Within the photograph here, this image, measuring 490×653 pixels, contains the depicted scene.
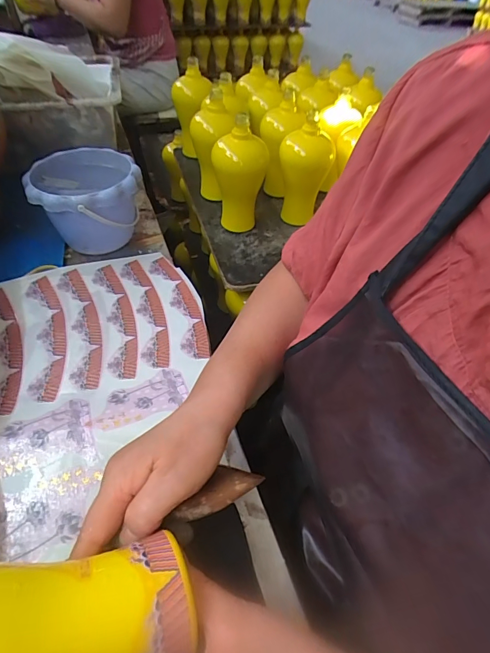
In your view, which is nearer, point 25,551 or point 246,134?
point 25,551

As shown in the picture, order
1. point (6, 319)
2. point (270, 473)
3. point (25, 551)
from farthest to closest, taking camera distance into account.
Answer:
point (6, 319) > point (270, 473) > point (25, 551)

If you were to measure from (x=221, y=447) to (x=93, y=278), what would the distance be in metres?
0.38

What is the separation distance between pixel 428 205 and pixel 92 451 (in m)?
0.35

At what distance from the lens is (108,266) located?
575mm

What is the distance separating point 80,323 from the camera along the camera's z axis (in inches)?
20.05

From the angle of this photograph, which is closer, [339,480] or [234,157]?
[339,480]

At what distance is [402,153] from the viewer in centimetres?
23.2

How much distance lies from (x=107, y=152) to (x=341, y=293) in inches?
19.25

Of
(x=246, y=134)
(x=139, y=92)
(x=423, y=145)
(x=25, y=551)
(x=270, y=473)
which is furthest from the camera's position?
(x=139, y=92)

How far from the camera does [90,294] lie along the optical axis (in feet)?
1.79

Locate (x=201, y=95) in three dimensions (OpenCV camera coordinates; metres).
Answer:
(-0.103, -0.542, 0.912)

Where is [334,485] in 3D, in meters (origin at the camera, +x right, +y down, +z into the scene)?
(0.059, 0.105, 0.257)

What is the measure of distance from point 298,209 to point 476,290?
62.9 centimetres

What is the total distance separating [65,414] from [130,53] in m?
2.13

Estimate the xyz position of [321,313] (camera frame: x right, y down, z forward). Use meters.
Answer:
(0.060, -0.010, 0.305)

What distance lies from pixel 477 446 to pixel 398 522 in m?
0.07

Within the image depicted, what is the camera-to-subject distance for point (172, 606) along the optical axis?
0.20m

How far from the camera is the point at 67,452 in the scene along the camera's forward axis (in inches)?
14.58

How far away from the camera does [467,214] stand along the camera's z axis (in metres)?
0.21

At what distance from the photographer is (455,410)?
0.20 m

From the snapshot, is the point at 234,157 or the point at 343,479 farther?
the point at 234,157

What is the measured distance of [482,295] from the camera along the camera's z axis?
0.20 m
